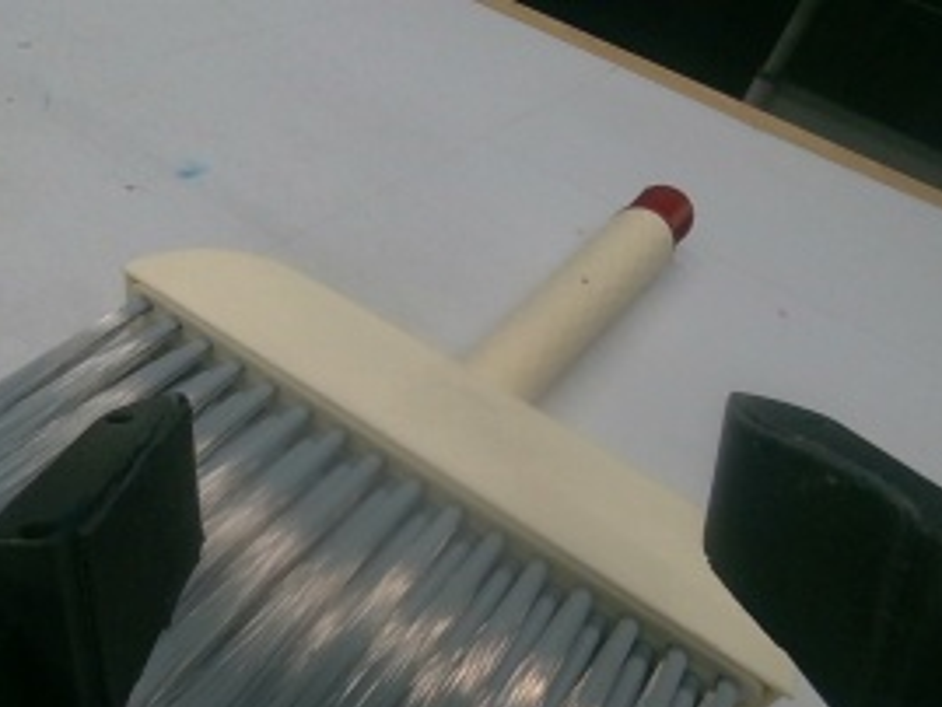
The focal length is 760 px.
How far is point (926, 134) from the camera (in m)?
1.382
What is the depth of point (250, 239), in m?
0.229
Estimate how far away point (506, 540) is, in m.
0.154
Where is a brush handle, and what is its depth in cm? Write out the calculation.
Location: (572, 306)
Opposite edges: (560, 266), (612, 317)
Size in the image = sqrt((612 - 560)^2 + (317 - 266)^2) = 73 px
Physical size ≈ 2.1 cm
Depth = focal length * physical size / size in the image = 760 * 2.1 / 73 = 21.9 cm
